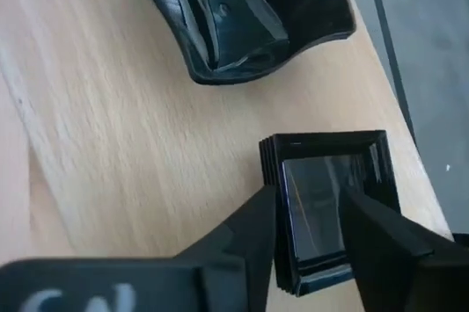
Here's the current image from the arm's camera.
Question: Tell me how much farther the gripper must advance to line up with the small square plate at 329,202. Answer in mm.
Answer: It's 11 mm.

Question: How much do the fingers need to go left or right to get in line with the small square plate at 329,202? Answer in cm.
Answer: Just about 1.2 cm right.

